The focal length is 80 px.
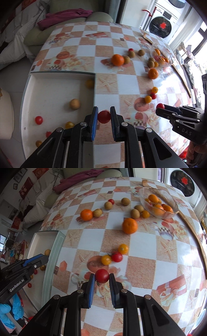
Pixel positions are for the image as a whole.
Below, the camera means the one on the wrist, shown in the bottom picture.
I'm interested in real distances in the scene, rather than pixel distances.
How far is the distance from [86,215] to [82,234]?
0.055 meters

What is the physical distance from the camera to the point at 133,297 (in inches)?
2.50

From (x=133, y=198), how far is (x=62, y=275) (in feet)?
1.093

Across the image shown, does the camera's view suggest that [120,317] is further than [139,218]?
No

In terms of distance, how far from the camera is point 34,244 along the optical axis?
0.275 m

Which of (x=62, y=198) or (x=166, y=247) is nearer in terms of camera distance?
(x=166, y=247)

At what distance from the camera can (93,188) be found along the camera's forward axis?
28.0 cm

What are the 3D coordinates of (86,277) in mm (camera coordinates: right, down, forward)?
(-34, 48, 179)

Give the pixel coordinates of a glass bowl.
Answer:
(159, 203)

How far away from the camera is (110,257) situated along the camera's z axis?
0.163 meters

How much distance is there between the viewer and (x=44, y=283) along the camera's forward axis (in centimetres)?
17.2

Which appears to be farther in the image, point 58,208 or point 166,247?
point 58,208

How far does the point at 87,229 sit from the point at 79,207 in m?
0.126

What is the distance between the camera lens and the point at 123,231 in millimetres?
182

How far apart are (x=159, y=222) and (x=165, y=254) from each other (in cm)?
8.9

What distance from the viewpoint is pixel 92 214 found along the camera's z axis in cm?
20.3

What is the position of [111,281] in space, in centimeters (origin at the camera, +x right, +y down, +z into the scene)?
(1.2, 3.2, 9.8)

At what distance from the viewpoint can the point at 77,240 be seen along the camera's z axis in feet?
0.703

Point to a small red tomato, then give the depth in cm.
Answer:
(111, 201), 20.1 cm
